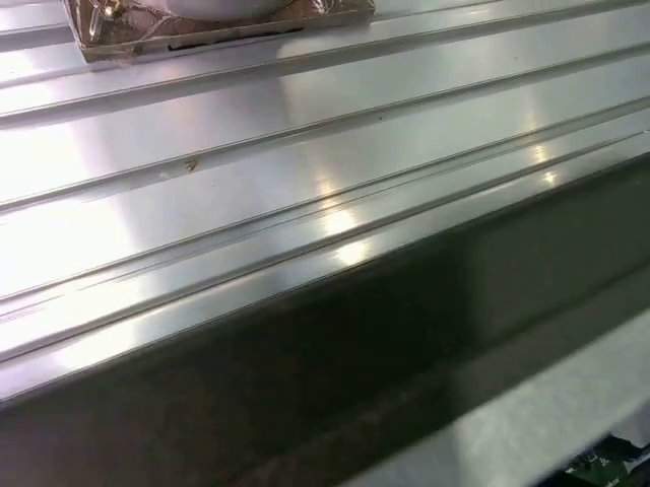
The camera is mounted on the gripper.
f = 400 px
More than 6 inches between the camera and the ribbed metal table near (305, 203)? yes
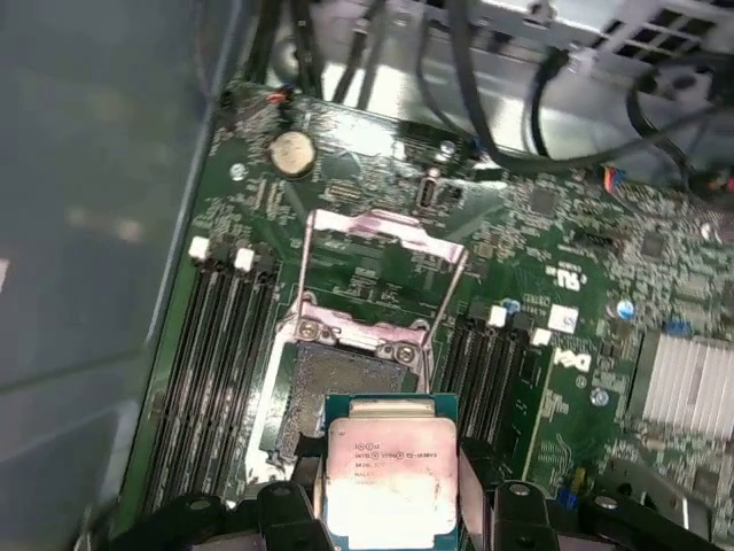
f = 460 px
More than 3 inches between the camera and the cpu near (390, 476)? yes
